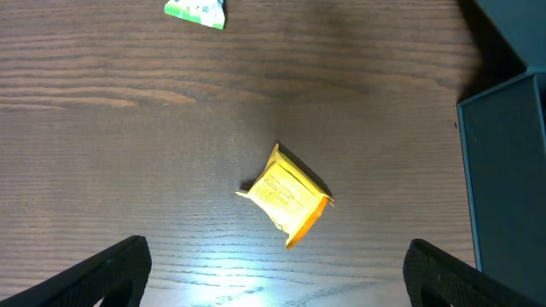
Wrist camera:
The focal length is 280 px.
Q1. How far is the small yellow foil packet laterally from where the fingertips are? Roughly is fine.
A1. 9 mm right

